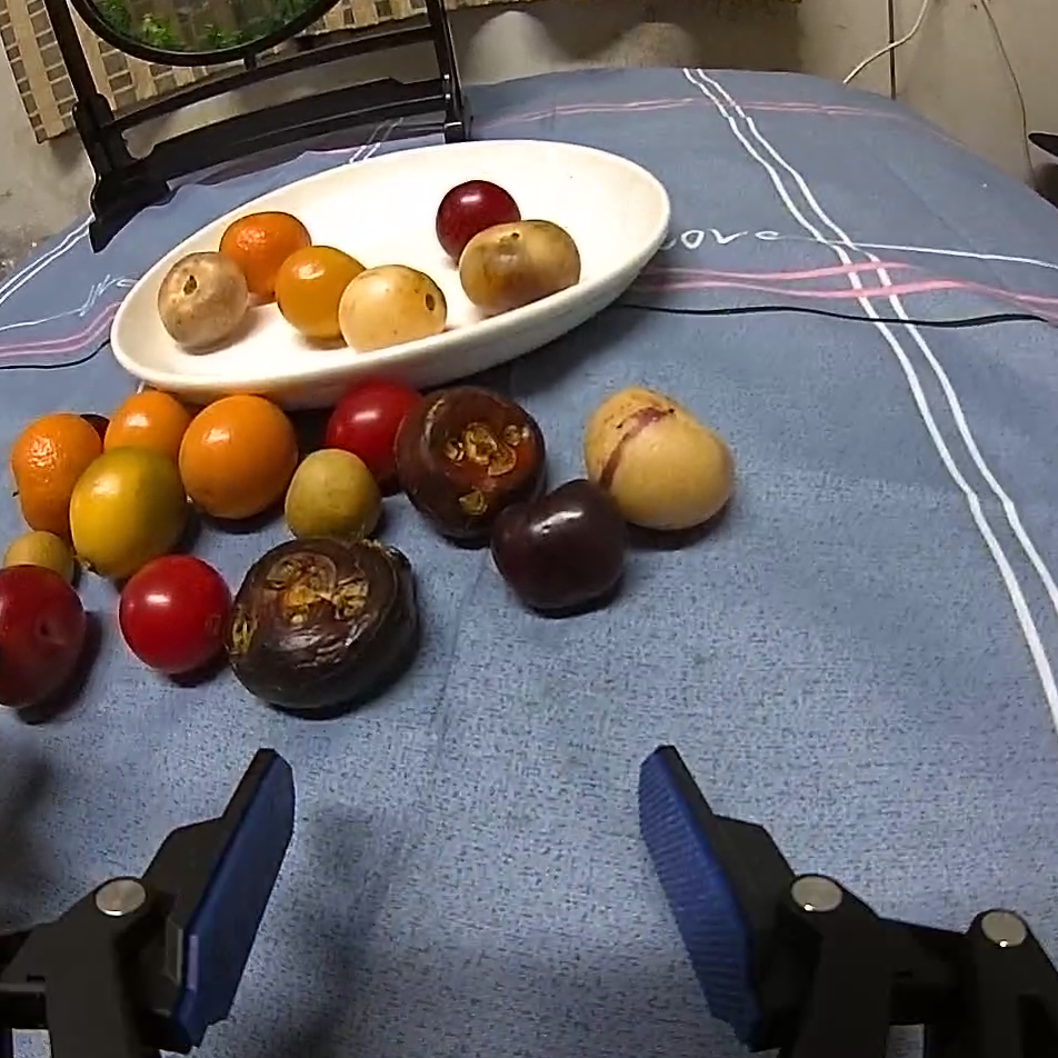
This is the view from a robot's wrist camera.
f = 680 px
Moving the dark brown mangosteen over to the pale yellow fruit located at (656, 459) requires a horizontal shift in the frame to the right.
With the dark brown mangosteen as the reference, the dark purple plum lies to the right in the picture.
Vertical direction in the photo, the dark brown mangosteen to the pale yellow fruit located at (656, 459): up.
